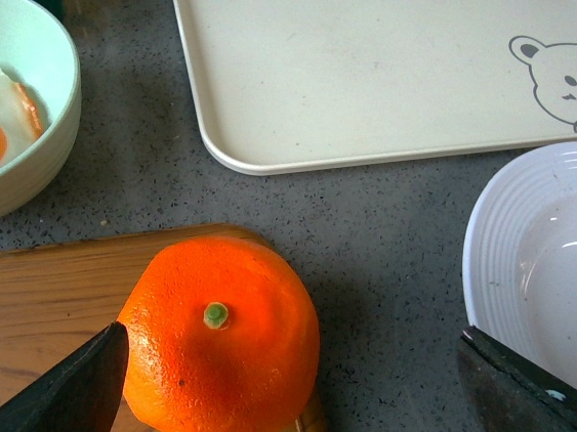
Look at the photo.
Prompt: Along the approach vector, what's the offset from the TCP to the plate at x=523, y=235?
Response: 0.10 m.

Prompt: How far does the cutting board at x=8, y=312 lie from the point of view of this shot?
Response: 0.17 m.

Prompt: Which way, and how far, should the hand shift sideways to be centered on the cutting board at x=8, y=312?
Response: Left 0.11 m.

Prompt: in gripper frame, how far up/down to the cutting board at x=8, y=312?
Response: Down 0.04 m.

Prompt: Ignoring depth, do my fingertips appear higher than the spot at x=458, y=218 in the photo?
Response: No.

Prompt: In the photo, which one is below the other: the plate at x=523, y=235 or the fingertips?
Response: The fingertips.

